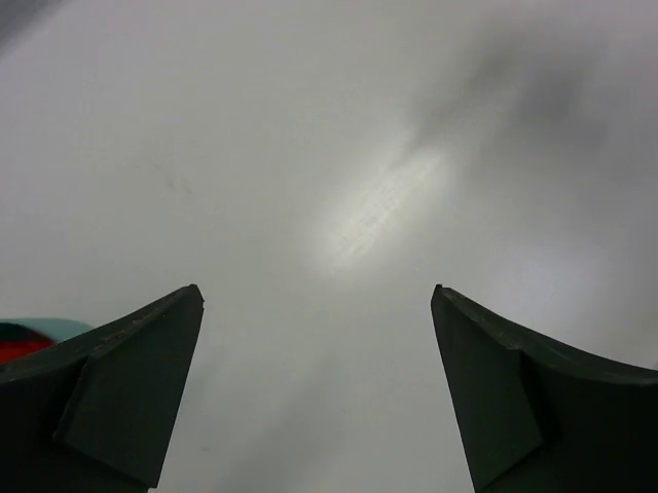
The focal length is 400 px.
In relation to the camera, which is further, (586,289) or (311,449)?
(586,289)

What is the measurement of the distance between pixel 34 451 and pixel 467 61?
474 mm

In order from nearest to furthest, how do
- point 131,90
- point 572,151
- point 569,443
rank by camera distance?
point 569,443 → point 131,90 → point 572,151

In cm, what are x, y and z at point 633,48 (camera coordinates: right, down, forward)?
(33.7, -22.2, 44.8)

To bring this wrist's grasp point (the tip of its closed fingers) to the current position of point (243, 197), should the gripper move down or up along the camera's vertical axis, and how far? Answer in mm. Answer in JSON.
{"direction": "up", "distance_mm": 66}

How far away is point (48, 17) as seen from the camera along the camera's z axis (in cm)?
40.2

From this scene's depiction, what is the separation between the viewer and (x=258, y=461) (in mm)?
357

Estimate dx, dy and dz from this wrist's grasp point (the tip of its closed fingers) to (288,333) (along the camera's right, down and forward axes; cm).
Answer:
(-3.5, 6.2, 22.6)

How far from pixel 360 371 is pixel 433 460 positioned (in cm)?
10.5

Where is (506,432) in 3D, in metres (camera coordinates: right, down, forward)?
(0.038, 0.041, 0.089)

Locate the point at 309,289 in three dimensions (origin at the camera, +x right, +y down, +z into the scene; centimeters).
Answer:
(-2.2, 4.0, 38.2)

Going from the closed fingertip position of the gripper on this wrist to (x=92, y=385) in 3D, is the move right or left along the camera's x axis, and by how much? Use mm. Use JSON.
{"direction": "left", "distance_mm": 43}

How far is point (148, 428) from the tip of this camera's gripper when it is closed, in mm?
67

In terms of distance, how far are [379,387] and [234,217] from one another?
21.1cm

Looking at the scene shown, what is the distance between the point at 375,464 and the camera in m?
0.364

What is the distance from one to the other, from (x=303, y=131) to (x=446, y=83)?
0.530ft

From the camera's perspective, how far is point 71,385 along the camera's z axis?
7.6 cm

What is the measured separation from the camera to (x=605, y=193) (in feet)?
1.378

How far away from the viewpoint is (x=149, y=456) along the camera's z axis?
0.354 ft

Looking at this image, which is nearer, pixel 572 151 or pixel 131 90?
pixel 131 90

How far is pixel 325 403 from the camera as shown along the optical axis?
368mm

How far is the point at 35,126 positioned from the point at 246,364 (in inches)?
12.04

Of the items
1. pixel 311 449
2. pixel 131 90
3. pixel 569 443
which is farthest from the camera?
pixel 131 90

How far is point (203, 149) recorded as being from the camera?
39.4 cm

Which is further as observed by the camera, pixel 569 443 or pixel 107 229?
pixel 107 229

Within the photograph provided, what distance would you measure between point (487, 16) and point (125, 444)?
50.8 centimetres

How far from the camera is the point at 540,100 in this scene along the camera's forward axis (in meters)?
0.430
